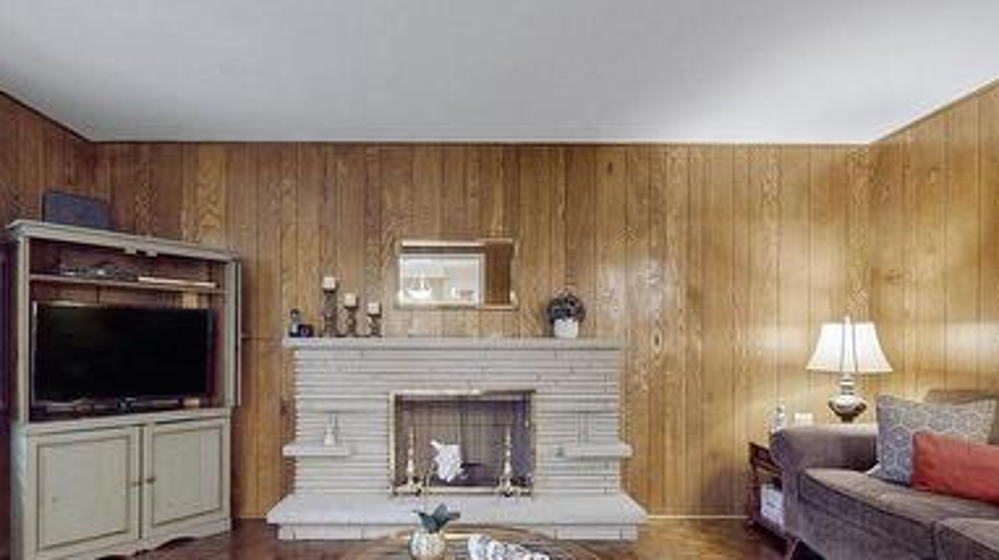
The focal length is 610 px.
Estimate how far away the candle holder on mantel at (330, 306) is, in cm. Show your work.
Edge pixels: (330, 275), (330, 337)
Actual size ≈ 38.5 cm
Apparent size = 337 − 275 = 62 px
Distance = focal length × actual size / apparent size = 610 × 38.5 / 62 = 378.8 cm
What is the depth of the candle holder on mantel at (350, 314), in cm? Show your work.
Edge pixels: (350, 292), (350, 337)
Actual size ≈ 27.5 cm
Apparent size = 337 − 292 = 45 px
Distance = focal length × actual size / apparent size = 610 × 27.5 / 45 = 372.8 cm
